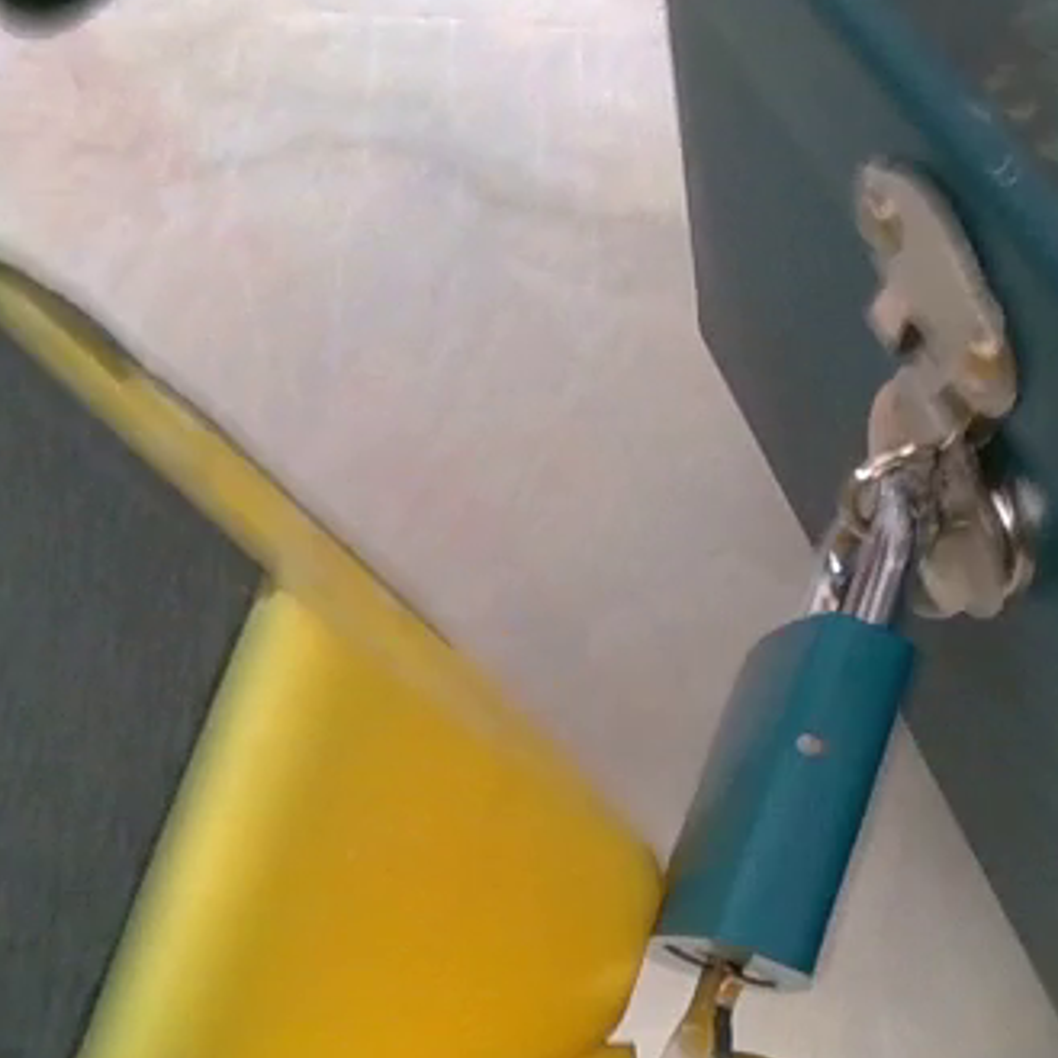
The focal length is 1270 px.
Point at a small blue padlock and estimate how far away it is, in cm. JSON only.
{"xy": [766, 844], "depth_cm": 8.2}
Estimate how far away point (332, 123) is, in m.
0.31
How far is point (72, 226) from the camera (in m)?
0.33
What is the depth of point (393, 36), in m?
0.32
